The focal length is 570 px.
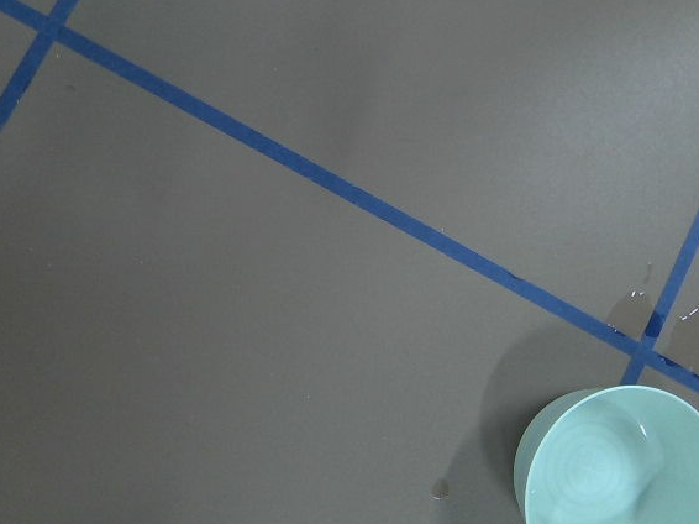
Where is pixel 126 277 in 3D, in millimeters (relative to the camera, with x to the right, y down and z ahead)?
(-126, 9, 328)

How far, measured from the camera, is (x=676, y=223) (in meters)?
0.357

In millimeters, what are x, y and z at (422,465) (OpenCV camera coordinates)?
(44, 121, 342)

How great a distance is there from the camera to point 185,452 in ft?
1.081

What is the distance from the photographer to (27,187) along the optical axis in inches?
12.75

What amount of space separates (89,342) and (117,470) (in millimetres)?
74

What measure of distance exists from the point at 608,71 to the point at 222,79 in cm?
23.7

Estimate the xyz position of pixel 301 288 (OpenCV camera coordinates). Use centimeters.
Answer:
(-2.8, 1.6, 33.7)

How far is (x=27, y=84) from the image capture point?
0.324 m

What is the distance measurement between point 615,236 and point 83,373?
1.070 feet

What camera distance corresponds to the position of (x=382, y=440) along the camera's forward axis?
0.340 metres

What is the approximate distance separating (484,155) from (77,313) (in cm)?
25.4

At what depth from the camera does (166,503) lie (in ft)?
1.077

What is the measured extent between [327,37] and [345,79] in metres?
0.027

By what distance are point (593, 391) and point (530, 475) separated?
2.57 inches

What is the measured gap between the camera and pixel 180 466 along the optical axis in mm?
329

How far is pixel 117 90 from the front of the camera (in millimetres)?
329

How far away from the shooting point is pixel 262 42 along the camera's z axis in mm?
336

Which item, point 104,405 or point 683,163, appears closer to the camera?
point 104,405

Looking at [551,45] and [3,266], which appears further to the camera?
[551,45]
